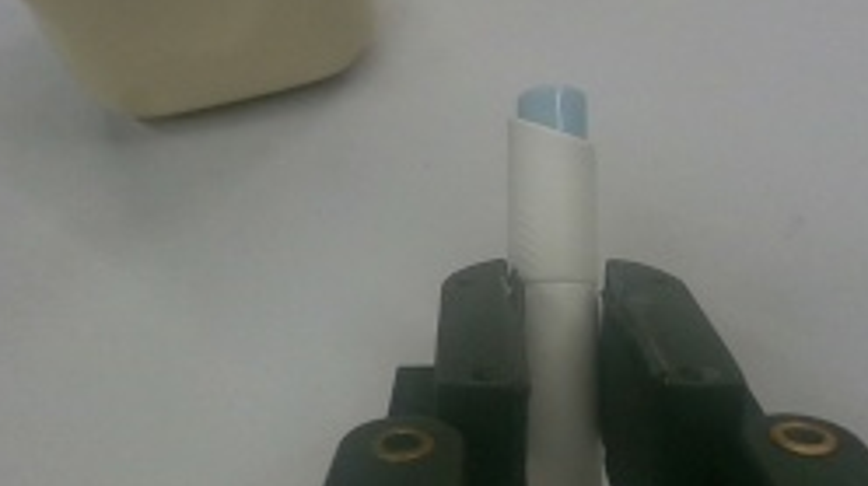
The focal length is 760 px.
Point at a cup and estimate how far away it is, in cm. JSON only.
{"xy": [183, 1], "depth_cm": 17.2}
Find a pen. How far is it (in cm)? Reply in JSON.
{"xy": [554, 263], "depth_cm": 10.0}
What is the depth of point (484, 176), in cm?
19.1
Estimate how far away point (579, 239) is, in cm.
10.0
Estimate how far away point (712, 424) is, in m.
0.078
